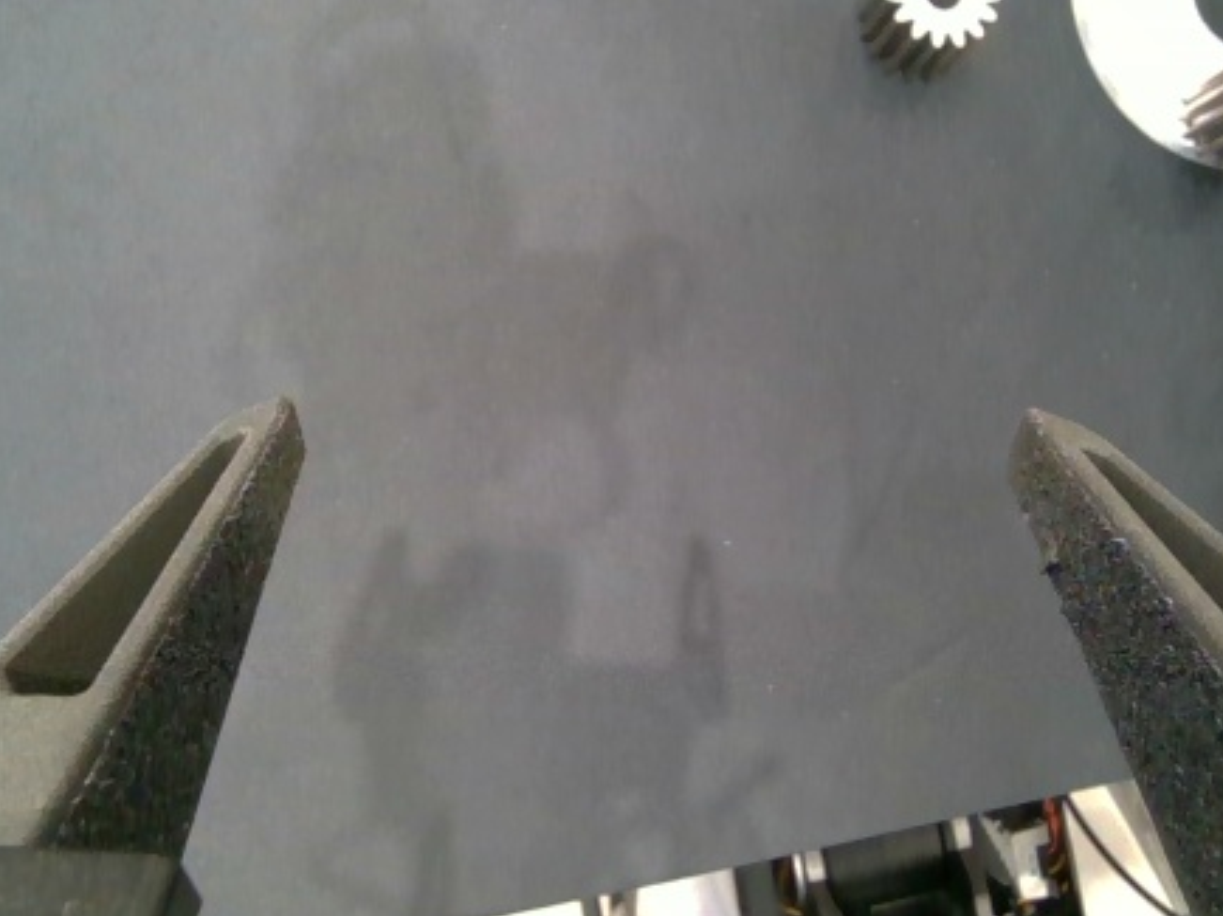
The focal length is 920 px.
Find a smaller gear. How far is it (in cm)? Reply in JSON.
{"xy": [928, 12], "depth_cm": 32.8}
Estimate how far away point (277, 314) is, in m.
0.321
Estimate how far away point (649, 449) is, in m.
0.331
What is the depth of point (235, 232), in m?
0.321
